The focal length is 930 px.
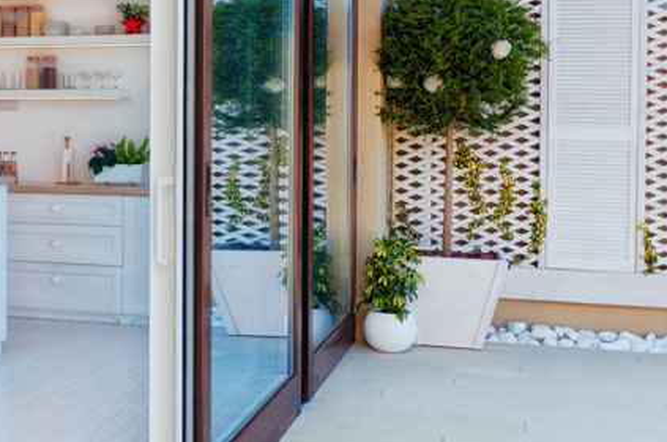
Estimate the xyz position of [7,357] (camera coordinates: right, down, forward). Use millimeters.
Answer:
(-1683, 708, 4654)

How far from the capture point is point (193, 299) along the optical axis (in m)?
2.56

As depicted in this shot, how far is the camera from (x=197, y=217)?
255 cm

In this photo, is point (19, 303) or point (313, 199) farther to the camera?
point (19, 303)

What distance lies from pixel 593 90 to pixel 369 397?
2.54 meters

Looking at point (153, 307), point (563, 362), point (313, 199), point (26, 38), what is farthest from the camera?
point (26, 38)

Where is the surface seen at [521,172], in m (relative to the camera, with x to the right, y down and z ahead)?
(1.11, -0.29, 5.83)

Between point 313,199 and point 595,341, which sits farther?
point 595,341

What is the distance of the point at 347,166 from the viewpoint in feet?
16.9

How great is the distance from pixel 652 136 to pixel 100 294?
341 centimetres

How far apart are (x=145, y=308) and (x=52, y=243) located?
2.40 ft

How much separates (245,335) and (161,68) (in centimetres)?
105

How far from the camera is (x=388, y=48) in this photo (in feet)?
17.3

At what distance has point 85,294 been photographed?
5683 mm

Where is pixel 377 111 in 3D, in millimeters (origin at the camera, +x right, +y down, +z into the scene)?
(247, -639, 5498)

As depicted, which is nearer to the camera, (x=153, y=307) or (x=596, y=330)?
(x=153, y=307)

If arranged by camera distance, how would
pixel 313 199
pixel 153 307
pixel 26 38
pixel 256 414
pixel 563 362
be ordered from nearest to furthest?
pixel 153 307
pixel 256 414
pixel 313 199
pixel 563 362
pixel 26 38

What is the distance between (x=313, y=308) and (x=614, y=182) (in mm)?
2354

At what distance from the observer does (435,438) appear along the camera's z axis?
3.63 meters

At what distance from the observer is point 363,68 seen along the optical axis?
543 centimetres

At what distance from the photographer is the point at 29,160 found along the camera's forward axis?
6.33 m

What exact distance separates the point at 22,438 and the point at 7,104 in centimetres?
360

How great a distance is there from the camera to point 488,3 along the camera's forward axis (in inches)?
206
